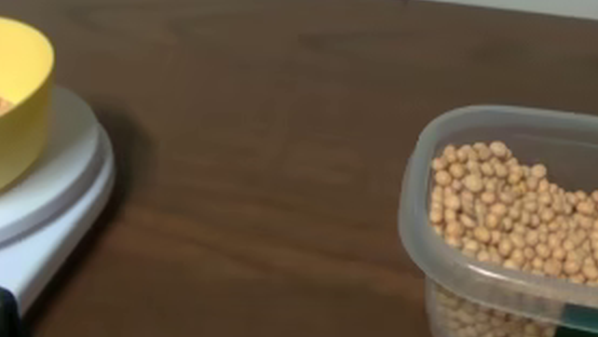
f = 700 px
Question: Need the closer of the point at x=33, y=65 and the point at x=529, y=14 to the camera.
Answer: point at x=33, y=65

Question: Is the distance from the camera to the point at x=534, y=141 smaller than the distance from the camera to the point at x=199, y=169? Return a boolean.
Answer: True

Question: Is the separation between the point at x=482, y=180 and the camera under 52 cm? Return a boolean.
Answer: True

